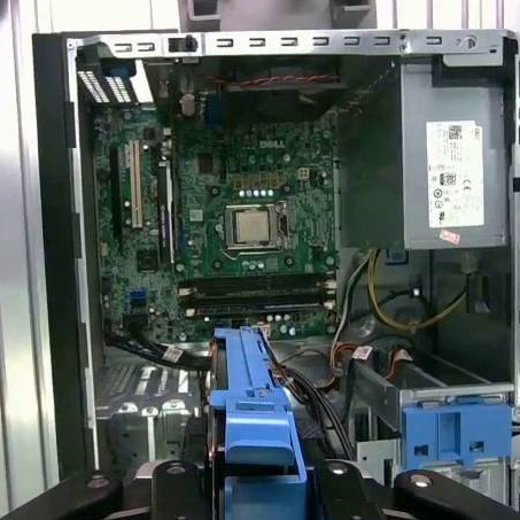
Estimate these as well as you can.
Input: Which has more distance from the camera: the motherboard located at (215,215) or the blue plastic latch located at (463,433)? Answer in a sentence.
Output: Measured from the camera, the farther of the blue plastic latch located at (463,433) and the motherboard located at (215,215) is the motherboard.
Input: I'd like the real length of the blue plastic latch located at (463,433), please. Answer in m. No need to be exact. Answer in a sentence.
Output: Lengthwise, the blue plastic latch located at (463,433) comes in at around 0.08m.
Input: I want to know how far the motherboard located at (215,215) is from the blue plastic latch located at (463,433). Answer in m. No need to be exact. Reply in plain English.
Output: Straight-line distance, the motherboard located at (215,215) to the blue plastic latch located at (463,433): 0.29m.
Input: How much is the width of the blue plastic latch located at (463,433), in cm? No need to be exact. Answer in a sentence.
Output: The true width of the blue plastic latch located at (463,433) is 4cm.
